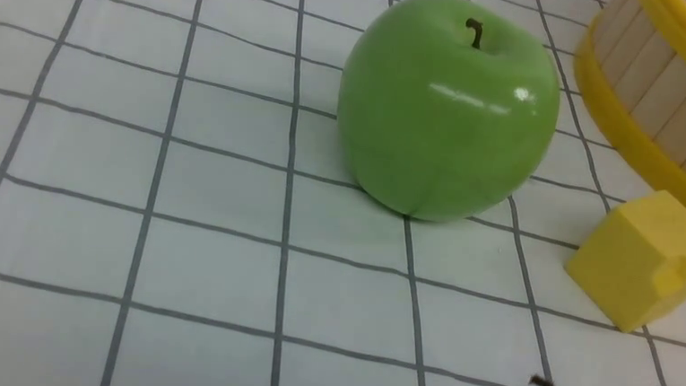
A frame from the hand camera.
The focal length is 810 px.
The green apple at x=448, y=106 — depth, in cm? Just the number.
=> 27.0
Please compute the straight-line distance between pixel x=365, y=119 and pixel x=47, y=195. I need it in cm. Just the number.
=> 11.0
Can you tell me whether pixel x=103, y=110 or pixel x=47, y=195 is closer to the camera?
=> pixel x=47, y=195
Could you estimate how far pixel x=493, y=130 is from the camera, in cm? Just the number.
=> 27.3
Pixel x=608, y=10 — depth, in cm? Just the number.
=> 44.2
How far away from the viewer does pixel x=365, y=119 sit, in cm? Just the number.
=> 28.5
